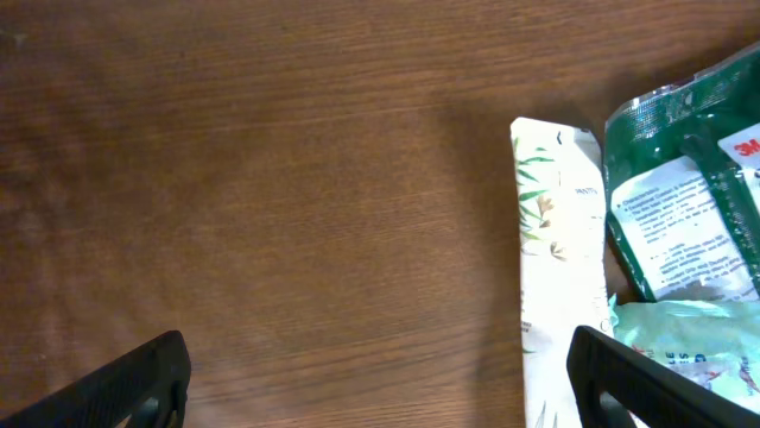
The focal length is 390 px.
Laterally, the green packet seen at (x=682, y=149) lies away from the gripper tips by 17.6 centimeters to the right.
The camera sees the green packet seen at (x=682, y=149) at a depth of 22.3 centimeters.
Looking down the gripper's axis, the fingertips are behind the teal packet seen at (x=697, y=337) by 8.1 centimeters.
To bring the tool in line with the teal packet seen at (x=697, y=337), nudge it right.
